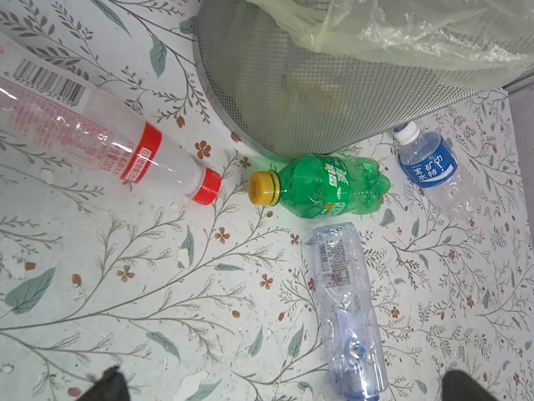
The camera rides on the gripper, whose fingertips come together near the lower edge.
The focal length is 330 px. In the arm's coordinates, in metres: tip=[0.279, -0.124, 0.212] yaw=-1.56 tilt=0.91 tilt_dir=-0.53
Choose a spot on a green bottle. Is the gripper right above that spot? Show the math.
Green bottle: pixel (322, 185)
Spot straight below the gripper: (149, 332)
Gap right in the image ≈ 0.132 m
Gap up in the image ≈ 0.122 m
Image right, in the arm's axes = (cos(yaw), sin(yaw)) = (cos(-1.56), sin(-1.56)) = (0.011, -1.000)
Image up, in the arm's axes = (-sin(yaw), cos(yaw)) = (1.000, 0.011)
Move = gap right * image right + gap up * image up = 0.132 * (0.011, -1.000) + 0.122 * (1.000, 0.011) = (0.123, -0.131) m
New position = tip + move = (0.279, -0.124) + (0.123, -0.131) = (0.402, -0.255) m
Length of the move = sqrt(0.123^2 + (-0.131)^2) = 0.180 m
Lined up (within 0.02 m)? 0.180 >= 0.02, so no
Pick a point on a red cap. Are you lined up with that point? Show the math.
Red cap: pixel (210, 185)
Spot straight below the gripper: (149, 332)
Gap right in the image ≈ 0.031 m
Gap up in the image ≈ 0.112 m
Image right, in the arm's axes = (cos(yaw), sin(yaw)) = (cos(-1.56), sin(-1.56)) = (0.011, -1.000)
Image up, in the arm's axes = (-sin(yaw), cos(yaw)) = (1.000, 0.011)
Move = gap right * image right + gap up * image up = 0.031 * (0.011, -1.000) + 0.112 * (1.000, 0.011) = (0.112, -0.030) m
New position = tip + move = (0.279, -0.124) + (0.112, -0.030) = (0.391, -0.154) m
Length of the move = sqrt(0.112^2 + (-0.030)^2) = 0.116 m
Lined up (within 0.02 m)? 0.116 >= 0.02, so no
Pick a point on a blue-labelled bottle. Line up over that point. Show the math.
Blue-labelled bottle: pixel (427, 160)
Spot straight below the gripper: (149, 332)
Gap right in the image ≈ 0.319 m
Gap up in the image ≈ 0.189 m
Image right, in the arm's axes = (cos(yaw), sin(yaw)) = (cos(-1.56), sin(-1.56)) = (0.011, -1.000)
Image up, in the arm's axes = (-sin(yaw), cos(yaw)) = (1.000, 0.011)
Move = gap right * image right + gap up * image up = 0.319 * (0.011, -1.000) + 0.189 * (1.000, 0.011) = (0.193, -0.317) m
New position = tip + move = (0.279, -0.124) + (0.193, -0.317) = (0.472, -0.441) m
Length of the move = sqrt(0.193^2 + (-0.317)^2) = 0.371 m
Lined up to begin with (within 0.02 m)? 0.371 >= 0.02, so no
